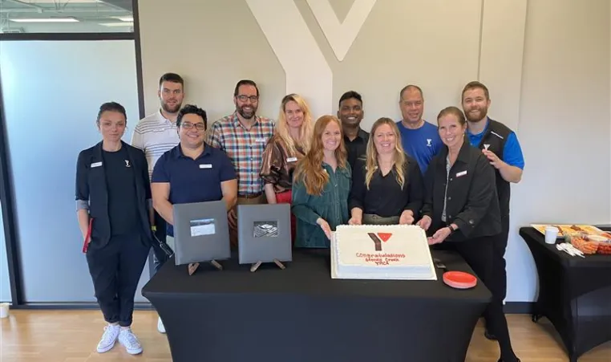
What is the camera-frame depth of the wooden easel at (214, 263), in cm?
187.1
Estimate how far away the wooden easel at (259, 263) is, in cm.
188.7
